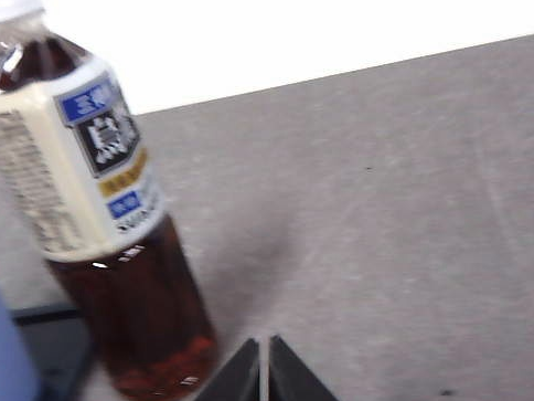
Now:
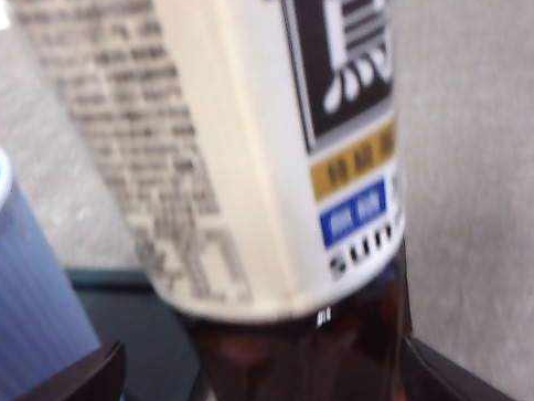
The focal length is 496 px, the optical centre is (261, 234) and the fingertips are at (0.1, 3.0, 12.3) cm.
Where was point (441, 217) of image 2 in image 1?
[248, 246]
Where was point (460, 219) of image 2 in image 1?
[258, 246]
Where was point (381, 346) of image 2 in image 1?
[165, 279]
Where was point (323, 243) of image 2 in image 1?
[113, 217]
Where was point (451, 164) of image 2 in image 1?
[257, 216]
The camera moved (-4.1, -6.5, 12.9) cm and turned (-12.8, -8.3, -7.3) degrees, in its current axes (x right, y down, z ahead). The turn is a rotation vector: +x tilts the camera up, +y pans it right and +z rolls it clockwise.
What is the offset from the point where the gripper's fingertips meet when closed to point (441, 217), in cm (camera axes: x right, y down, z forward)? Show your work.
Same point in image 1: (248, 246)
Lens distortion: small
Corrected for the turn = (248, 246) rotated by (12.8, 8.3, 7.3) degrees = (326, 137)
Disparity in x = 326 − 441 = -115 px
Pixels from centre = 326 − 261 = 65 px
Depth = (focal length × move right − pixels from centre × move ahead) ÷ disparity = (496 × (-4.1) − 65 × 12.9) ÷ (-115) = (-2033.6 − 838.5) ÷ (-115) = -2872.1 ÷ (-115) = 25.0 cm
Right of the camera = (x − centre x) × depth ÷ focal length = (441 − 261) × 25.0 ÷ 496 = 9.1 cm
Down from the camera = (y − centre y) × depth ÷ focal length = (217 − 234) × 25.0 ÷ 496 = -0.9 cm
From the fingertips = (right, down, depth) − fingertips = (9.1, -0.9, 25.0) − (0.1, 3.0, 12.3) = (9.0, -3.9, 12.7) cm
Between the fingers? no
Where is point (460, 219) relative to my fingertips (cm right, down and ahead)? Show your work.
Same point in image 1: (258, 246)
Lens distortion: small
Corrected for the turn = (258, 246) rotated by (12.8, 8.3, 7.3) degrees = (337, 138)
Disparity in x = 337 − 460 = -123 px
Pixels from centre = 337 − 261 = 76 px
Depth = (focal length × move right − pixels from centre × move ahead) ÷ disparity = (496 × (-4.1) − 76 × 12.9) ÷ (-123) = (-2033.6 − 980.4) ÷ (-123) = -3014 ÷ (-123) = 24.5 cm
Right of the camera = (x − centre x) × depth ÷ focal length = (460 − 261) × 24.5 ÷ 496 = 9.8 cm
Down from the camera = (y − centre y) × depth ÷ focal length = (219 − 234) × 24.5 ÷ 496 = -0.7 cm
From the fingertips = (right, down, depth) − fingertips = (9.8, -0.7, 24.5) − (0.1, 3.0, 12.3) = (9.7, -3.7, 12.2) cm
Between the fingers? no
